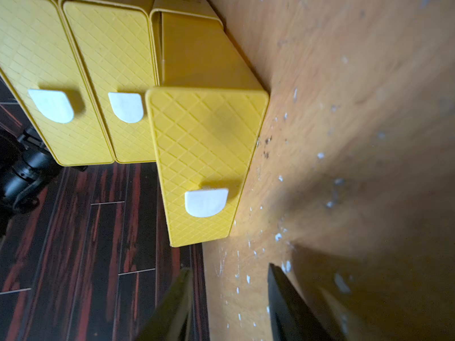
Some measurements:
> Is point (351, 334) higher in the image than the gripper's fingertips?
no
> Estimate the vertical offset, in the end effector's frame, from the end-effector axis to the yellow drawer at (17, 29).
up 116 millimetres
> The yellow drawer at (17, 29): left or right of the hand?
left
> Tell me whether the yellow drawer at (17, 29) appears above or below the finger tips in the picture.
above
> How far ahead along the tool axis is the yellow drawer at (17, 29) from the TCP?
about 140 millimetres
